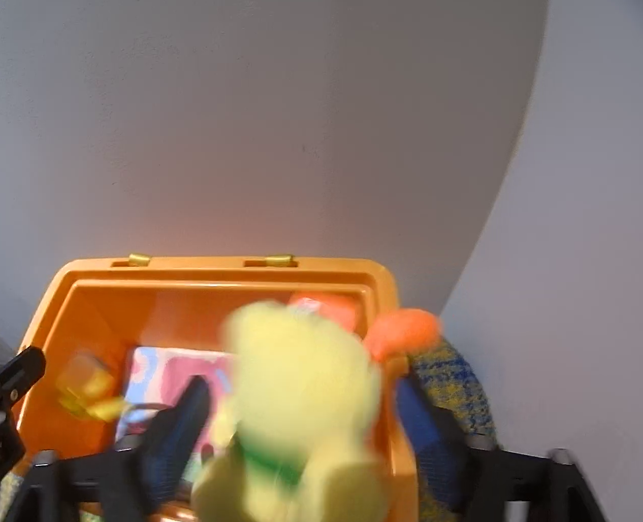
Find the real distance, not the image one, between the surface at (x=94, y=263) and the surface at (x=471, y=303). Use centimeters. 41.9
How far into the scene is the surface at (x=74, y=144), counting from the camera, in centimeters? 20.0
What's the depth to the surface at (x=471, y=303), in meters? 0.369
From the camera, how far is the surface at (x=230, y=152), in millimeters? 249
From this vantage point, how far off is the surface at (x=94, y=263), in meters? 0.212
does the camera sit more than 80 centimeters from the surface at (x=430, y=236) No
